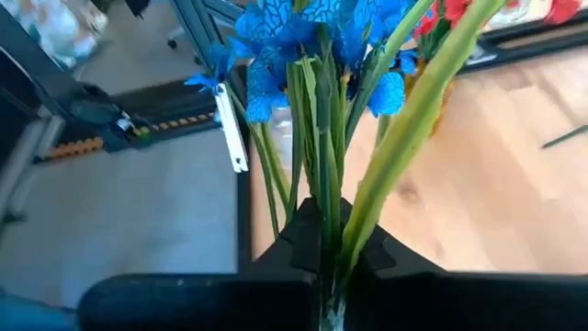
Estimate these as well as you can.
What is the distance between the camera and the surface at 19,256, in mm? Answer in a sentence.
The surface at 19,256 is at a depth of 1386mm.
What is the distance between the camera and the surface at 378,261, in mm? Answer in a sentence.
The surface at 378,261 is at a depth of 63mm.
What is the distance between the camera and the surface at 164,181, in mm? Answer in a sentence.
The surface at 164,181 is at a depth of 1477mm.
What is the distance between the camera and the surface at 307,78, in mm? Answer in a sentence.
The surface at 307,78 is at a depth of 95mm.
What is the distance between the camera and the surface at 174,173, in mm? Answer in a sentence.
The surface at 174,173 is at a depth of 1496mm.
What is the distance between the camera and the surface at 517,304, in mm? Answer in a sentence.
The surface at 517,304 is at a depth of 35mm.
